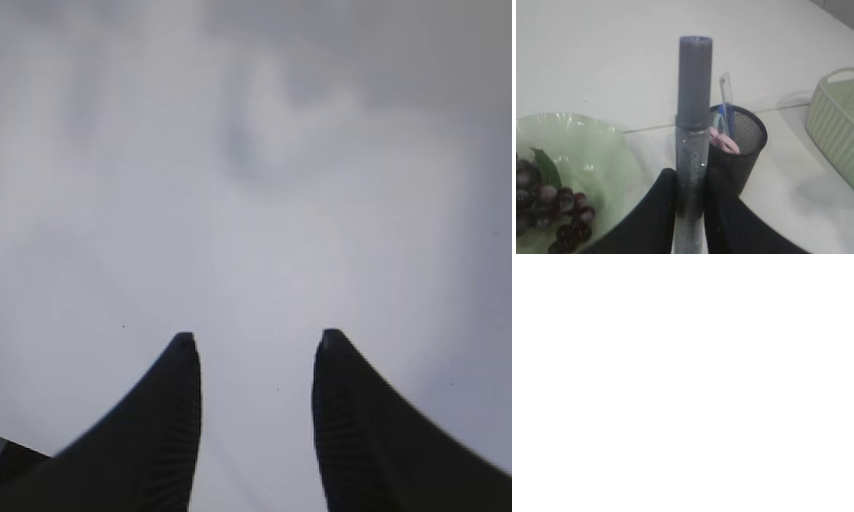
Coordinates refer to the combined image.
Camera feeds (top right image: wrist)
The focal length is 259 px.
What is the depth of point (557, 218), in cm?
27.3
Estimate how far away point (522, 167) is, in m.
0.286
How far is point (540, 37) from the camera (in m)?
0.593
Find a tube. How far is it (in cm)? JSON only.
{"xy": [693, 116], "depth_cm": 9.7}
